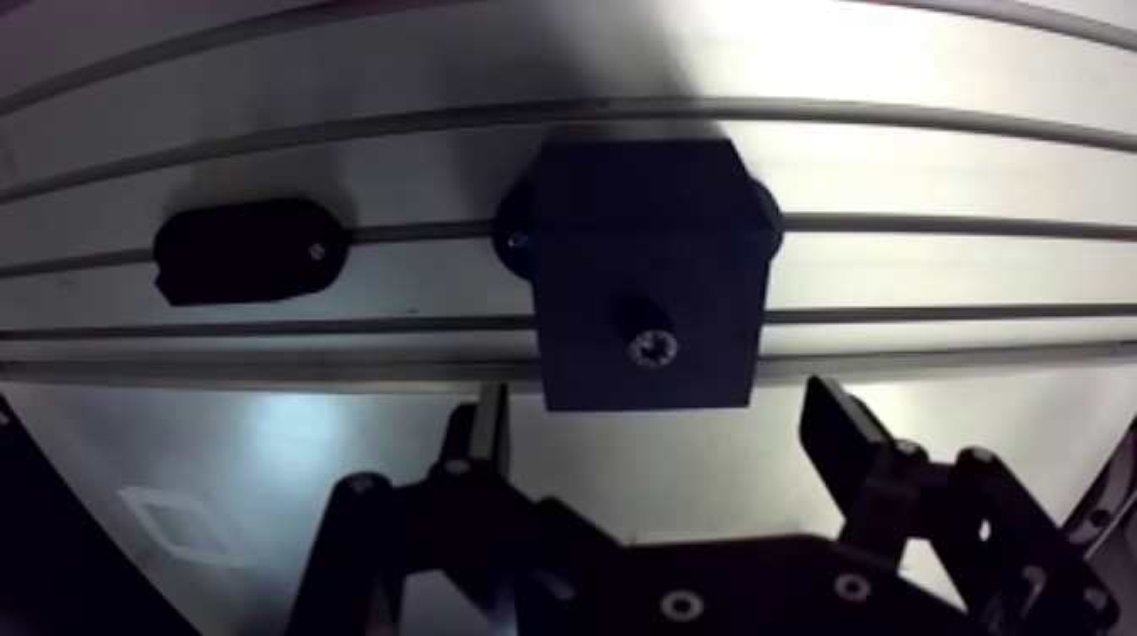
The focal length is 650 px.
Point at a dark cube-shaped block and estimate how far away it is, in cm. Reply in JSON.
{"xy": [652, 271], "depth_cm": 19.6}
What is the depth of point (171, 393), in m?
0.334
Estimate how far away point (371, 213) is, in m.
0.269
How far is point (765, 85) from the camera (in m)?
0.221
